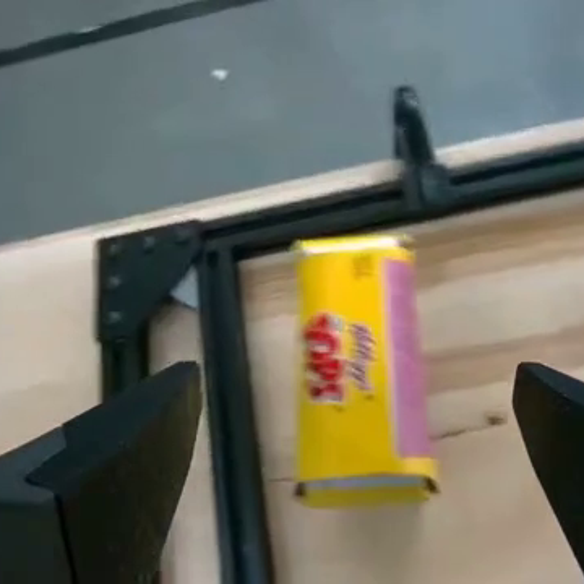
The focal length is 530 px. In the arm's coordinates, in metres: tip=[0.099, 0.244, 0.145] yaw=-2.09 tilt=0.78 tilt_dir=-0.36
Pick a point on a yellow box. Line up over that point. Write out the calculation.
Yellow box: at (359, 365)
Where the gripper would land: (373, 413)
Error right in the picture ~ -0.002 m
Error up in the picture ~ 0.012 m
Picture right, in the arm's axes = (cos(yaw), sin(yaw)) = (cos(-2.09), sin(-2.09)) = (-0.496, -0.868)
Picture up, in the arm's axes = (-sin(yaw), cos(yaw)) = (0.868, -0.496)
Move = error right * picture right + error up * picture up = -0.002 * (-0.496, -0.868) + 0.012 * (0.868, -0.496) = (0.011, -0.004) m
Target = tip + move = (0.099, 0.244) + (0.011, -0.004) = (0.110, 0.240) m
Distance to move = sqrt(0.011**2 + (-0.004)**2) = 0.012 m
Lined up before the move (within 0.02 m)? 0.012 < 0.02, so yes
